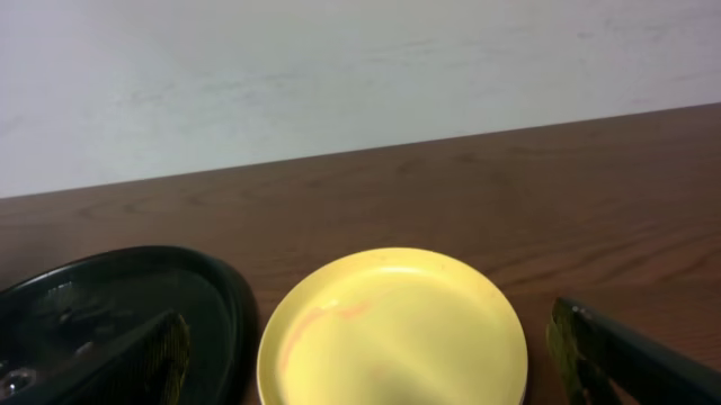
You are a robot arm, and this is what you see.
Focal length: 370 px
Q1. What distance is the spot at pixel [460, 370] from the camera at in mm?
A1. roughly 254 mm

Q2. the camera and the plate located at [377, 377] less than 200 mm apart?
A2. no

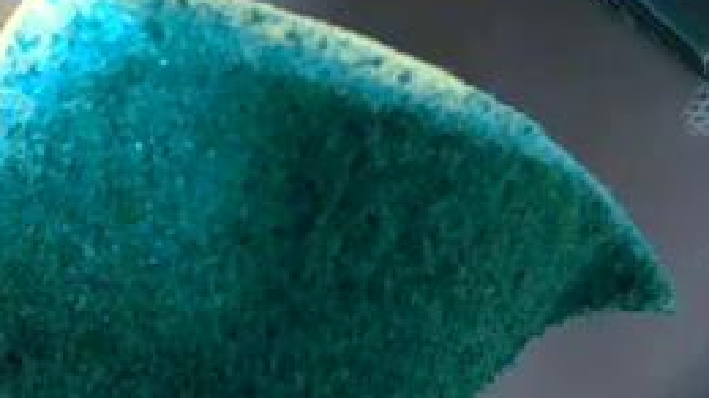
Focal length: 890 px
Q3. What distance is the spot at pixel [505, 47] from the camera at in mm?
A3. roughly 218 mm

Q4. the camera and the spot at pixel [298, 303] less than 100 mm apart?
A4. yes

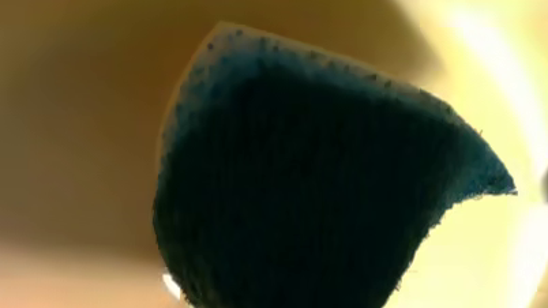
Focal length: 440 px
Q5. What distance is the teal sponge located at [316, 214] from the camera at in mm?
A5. roughly 65 mm

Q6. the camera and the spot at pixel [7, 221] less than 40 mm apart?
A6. no

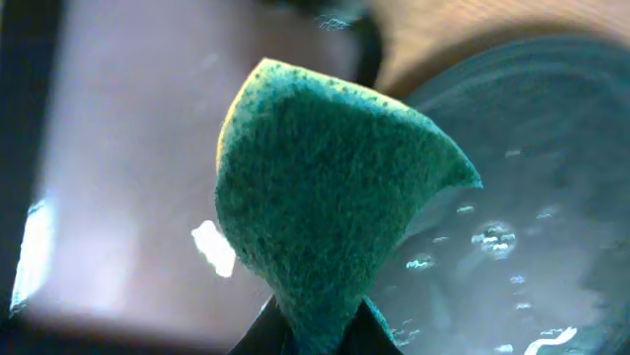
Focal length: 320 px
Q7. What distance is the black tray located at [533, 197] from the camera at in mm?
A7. roughly 259 mm

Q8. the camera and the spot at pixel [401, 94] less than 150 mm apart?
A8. no

